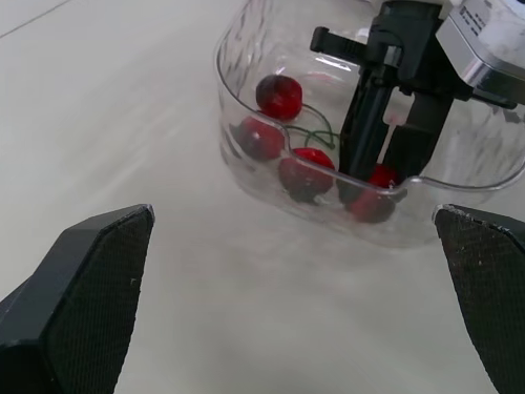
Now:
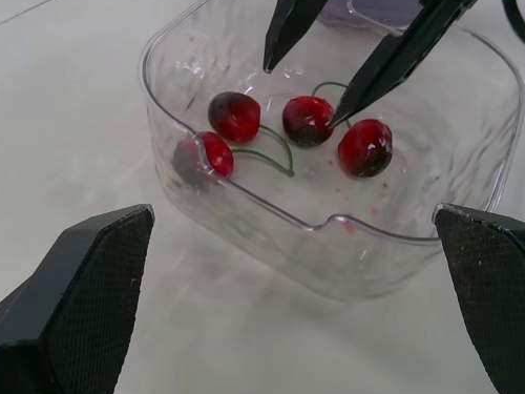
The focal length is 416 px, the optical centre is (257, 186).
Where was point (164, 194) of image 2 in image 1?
[224, 165]
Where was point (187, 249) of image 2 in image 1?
[243, 208]
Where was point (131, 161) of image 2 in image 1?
[194, 136]
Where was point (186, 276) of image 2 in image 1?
[244, 230]
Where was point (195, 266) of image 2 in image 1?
[251, 221]
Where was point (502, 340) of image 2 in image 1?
on the gripper
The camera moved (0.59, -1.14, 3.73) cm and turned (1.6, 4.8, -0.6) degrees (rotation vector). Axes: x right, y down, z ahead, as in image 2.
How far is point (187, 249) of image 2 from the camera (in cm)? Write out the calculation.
Same point in image 1: (243, 208)
Lens distortion: small
Without the rotation = (243, 208) rotated by (-1.6, -4.8, 0.6) degrees = (208, 220)
Disparity in y = 220 - 249 = -29 px
Pixels from centre = 220 - 186 = 34 px
Depth = (focal length * move down - pixels from centre * move ahead) / disparity = (416 * (-1.14) - 34 * 3.73) / (-29) = (-474.24 - 126.82) / (-29) = -601.06 / (-29) = 20.7 cm
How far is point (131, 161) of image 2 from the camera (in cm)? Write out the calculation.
Same point in image 1: (194, 136)
Lens distortion: small
Without the rotation = (194, 136) rotated by (-1.6, -4.8, 0.6) degrees = (159, 146)
Disparity in x = 159 - 131 = 28 px
Pixels from centre = 159 - 257 = -98 px
Depth = (focal length * move right - pixels from centre * move ahead) / disparity = (416 * 0.59 - (-98) * 3.73) / 28 = (245.44 - (-365.54)) / 28 = 610.98 / 28 = 21.8 cm
